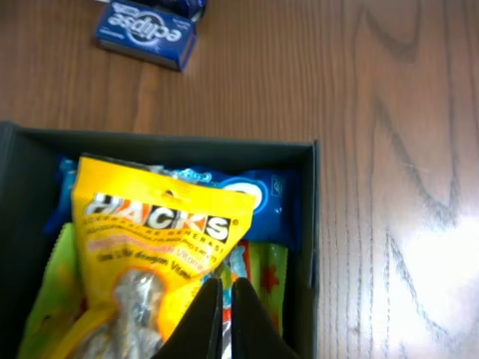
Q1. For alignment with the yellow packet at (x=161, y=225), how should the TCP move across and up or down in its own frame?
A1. 3.8 centimeters left and 3.9 centimeters down

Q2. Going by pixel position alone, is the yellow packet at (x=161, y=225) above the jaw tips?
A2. yes

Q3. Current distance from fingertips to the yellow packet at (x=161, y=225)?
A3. roughly 10.8 centimeters

